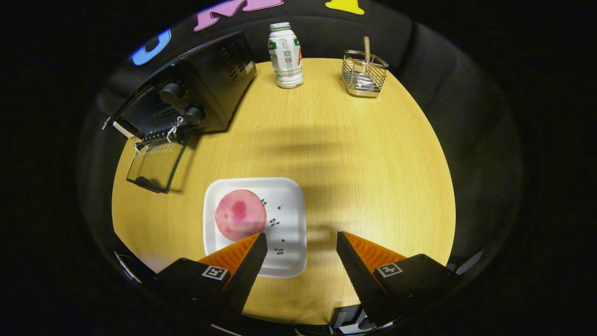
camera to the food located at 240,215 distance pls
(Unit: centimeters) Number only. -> 21.3
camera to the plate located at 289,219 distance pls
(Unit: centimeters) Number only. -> 21.0
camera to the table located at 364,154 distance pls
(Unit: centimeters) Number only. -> 23.4
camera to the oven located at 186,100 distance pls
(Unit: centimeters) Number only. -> 15.5
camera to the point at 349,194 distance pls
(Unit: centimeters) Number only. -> 21.5
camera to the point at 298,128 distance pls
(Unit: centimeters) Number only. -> 26.1
